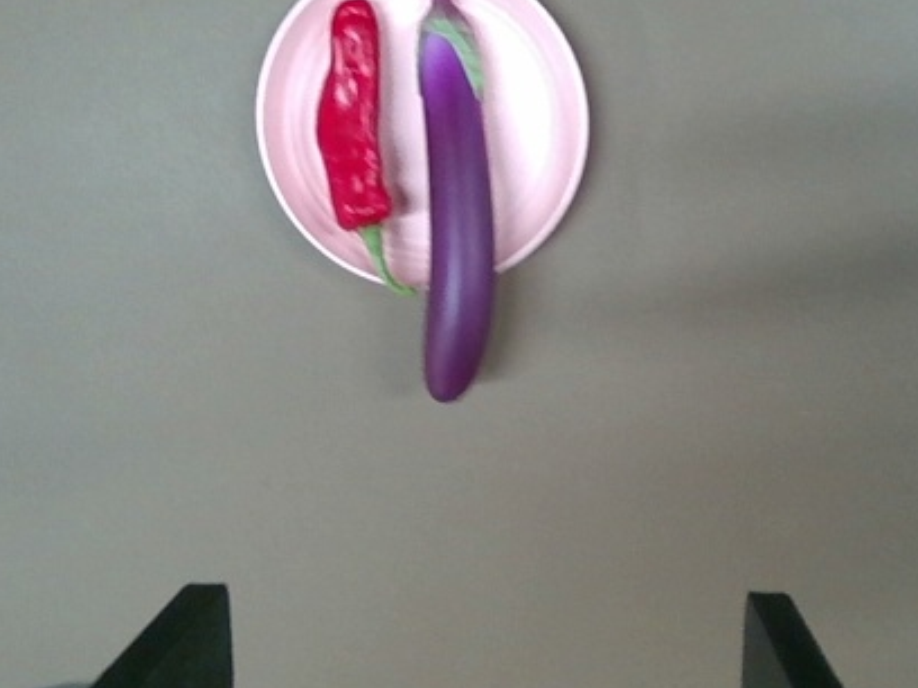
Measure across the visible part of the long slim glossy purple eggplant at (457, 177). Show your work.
Real span ≈ 22.8 cm
Edge pixels: (453, 2), (462, 391)
Apparent span = √((462 − 453)² + (391 − 2)²) = 389 px
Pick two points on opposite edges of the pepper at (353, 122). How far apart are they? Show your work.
Real span ≈ 14.6 cm
Edge pixels: (338, 4), (370, 252)
Apparent span = √((370 − 338)² + (252 − 4)²) = 250 px
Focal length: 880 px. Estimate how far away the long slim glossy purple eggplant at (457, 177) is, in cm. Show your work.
Distance = focal length × real span / apparent span = 880 × 22.8 / 389 = 51.6 cm
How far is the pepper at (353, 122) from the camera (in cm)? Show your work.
Distance = focal length × real span / apparent span = 880 × 14.6 / 250 = 51.4 cm
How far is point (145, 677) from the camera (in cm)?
12.0
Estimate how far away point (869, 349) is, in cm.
55.8
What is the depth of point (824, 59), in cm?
52.3
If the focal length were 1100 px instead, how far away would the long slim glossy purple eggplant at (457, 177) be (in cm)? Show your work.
Distance = focal length × real span / apparent span = 1100 × 22.8 / 389 = 64.5 cm
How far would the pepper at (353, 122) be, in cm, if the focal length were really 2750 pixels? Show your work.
Distance = focal length × real span / apparent span = 2750 × 14.6 / 250 = 160.6 cm
